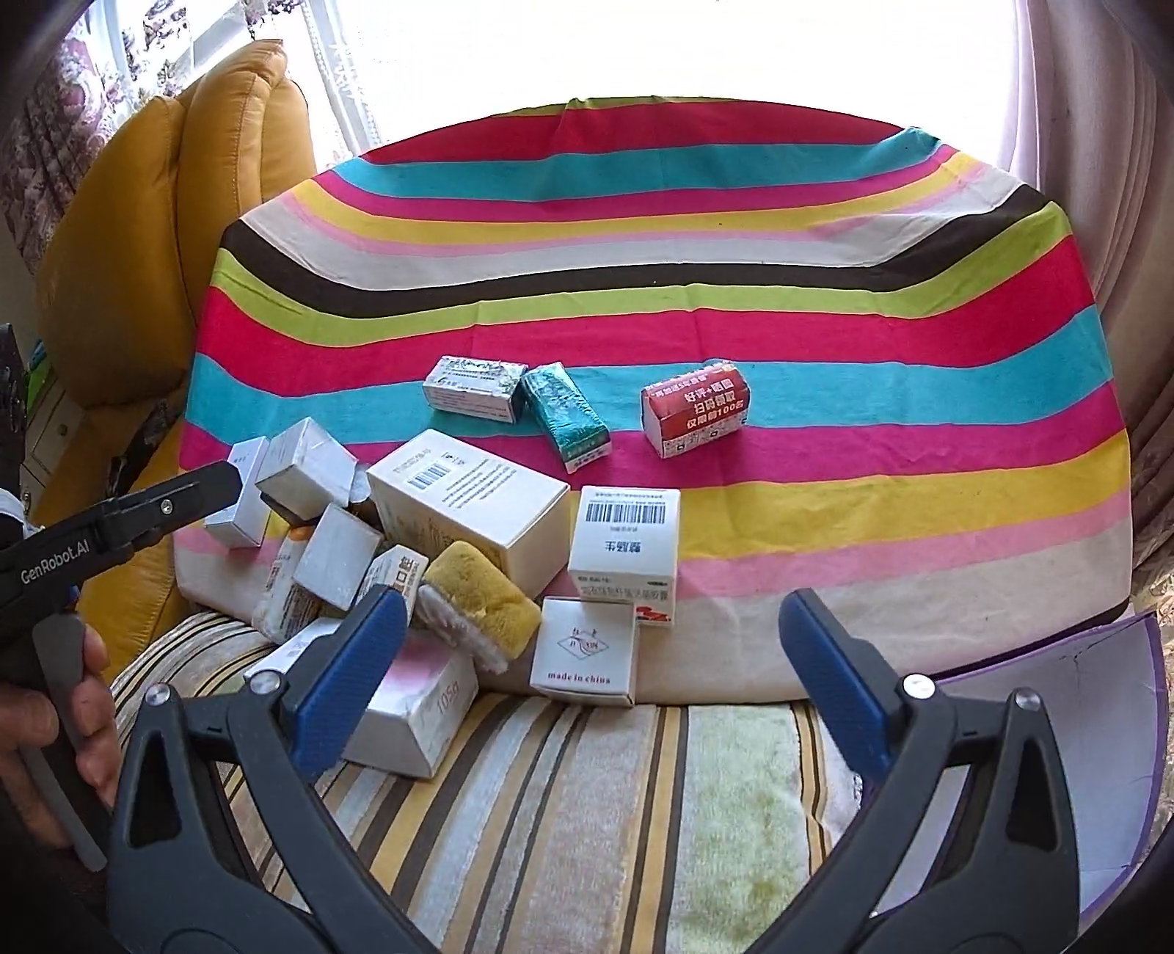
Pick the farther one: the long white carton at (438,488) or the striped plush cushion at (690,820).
The long white carton.

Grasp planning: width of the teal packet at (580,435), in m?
Roughly 0.029 metres.

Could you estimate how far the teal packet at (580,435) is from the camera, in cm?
Roughly 25.6 centimetres.

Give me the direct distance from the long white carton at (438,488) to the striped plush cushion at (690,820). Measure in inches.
Roughly 6.9 inches.

